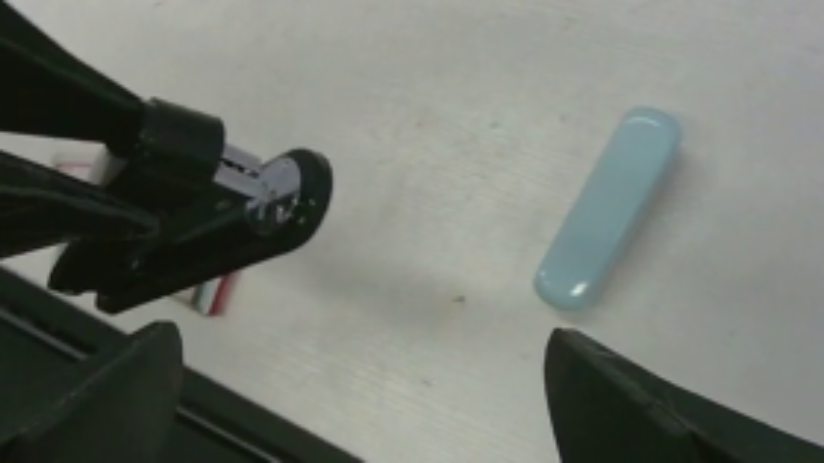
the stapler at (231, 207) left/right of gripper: Left.
